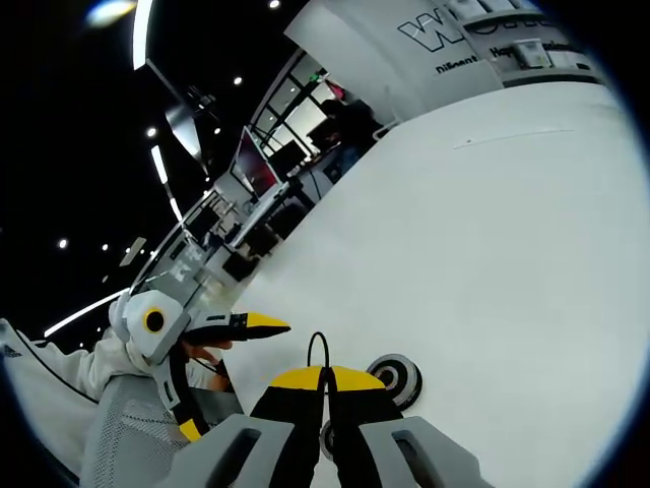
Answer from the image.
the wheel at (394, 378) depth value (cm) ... 12.4
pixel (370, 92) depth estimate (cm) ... 167.7
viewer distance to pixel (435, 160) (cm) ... 36.0
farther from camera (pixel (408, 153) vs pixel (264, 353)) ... pixel (408, 153)
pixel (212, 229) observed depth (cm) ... 324.2
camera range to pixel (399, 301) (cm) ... 19.8
